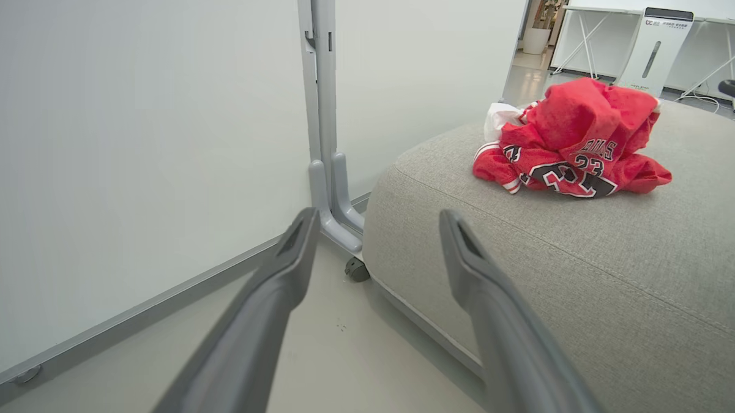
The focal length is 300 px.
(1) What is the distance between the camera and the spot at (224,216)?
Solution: 567 millimeters.
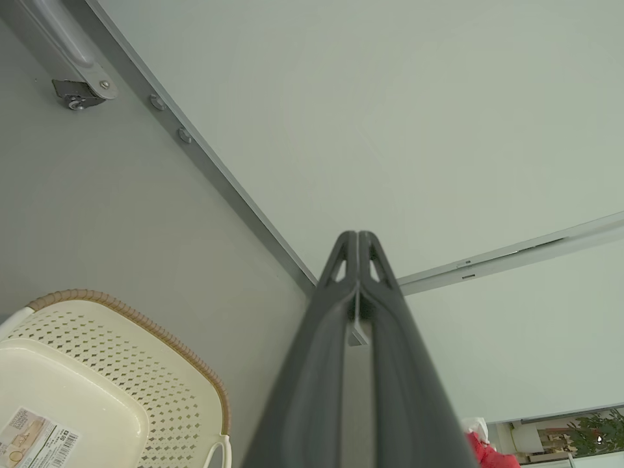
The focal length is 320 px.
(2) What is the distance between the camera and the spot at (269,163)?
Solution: 697 millimeters.
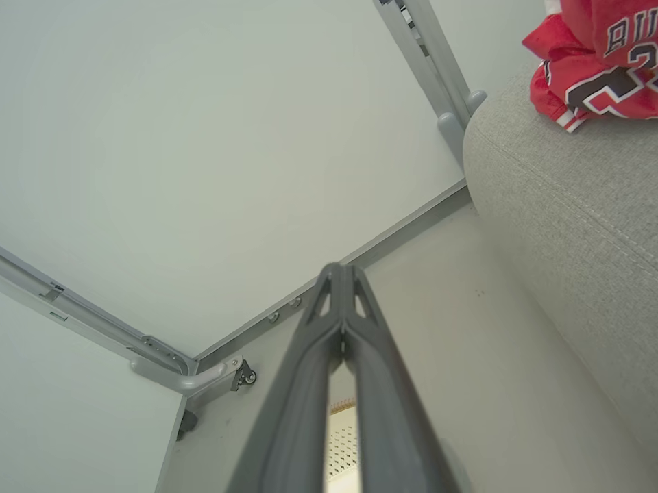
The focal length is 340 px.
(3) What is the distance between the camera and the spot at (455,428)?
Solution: 489 millimeters.
